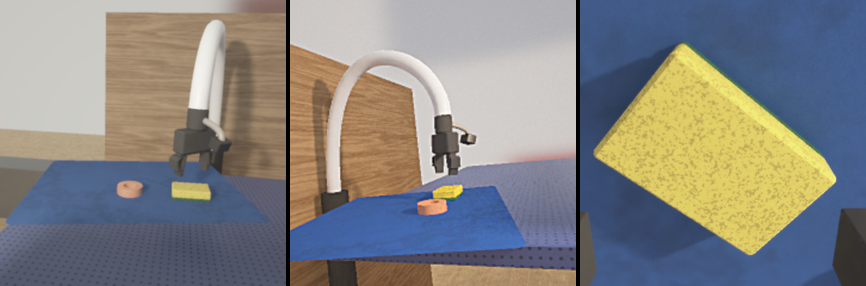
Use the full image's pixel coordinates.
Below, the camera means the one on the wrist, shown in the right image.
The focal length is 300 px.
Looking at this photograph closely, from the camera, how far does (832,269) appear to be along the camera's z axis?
0.187 meters

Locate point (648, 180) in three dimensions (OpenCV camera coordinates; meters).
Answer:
(-0.030, 0.015, 0.128)

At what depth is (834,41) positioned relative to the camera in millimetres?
124

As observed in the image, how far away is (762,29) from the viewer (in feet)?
0.401

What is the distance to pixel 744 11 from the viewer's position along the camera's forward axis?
0.390 ft

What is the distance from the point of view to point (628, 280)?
19.1cm

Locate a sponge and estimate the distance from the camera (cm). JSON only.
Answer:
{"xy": [715, 152], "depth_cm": 12.2}

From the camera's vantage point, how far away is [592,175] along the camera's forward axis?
0.513 ft

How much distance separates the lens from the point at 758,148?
121mm

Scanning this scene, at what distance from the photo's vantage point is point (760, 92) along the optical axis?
0.444 ft
